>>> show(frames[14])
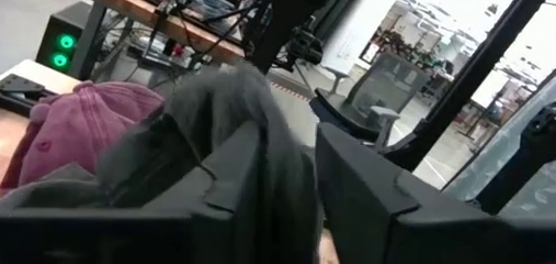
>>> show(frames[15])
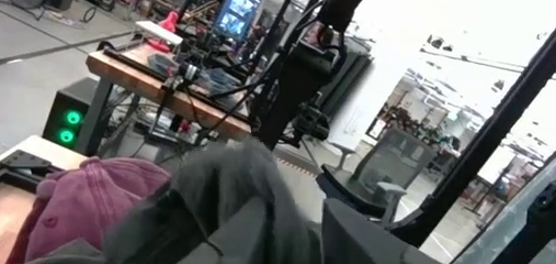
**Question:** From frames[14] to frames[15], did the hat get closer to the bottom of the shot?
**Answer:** Yes

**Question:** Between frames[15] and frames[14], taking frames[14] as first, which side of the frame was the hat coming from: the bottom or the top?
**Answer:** The top

